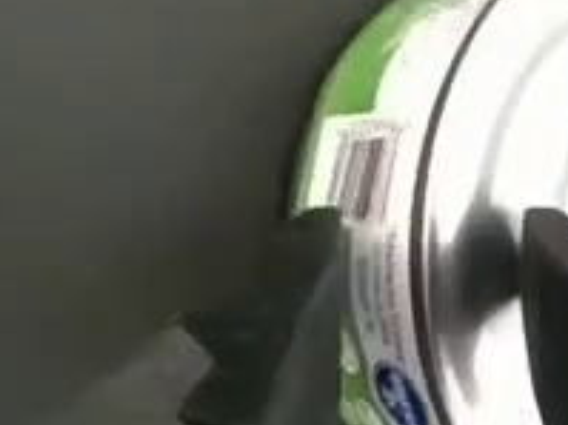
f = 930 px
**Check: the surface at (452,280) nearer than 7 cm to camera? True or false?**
false

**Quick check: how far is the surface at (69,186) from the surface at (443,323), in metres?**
0.047 m

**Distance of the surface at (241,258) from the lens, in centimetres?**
12.5 cm

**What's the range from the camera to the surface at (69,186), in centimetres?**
11.3 cm

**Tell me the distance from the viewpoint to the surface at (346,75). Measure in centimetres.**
12.3 cm

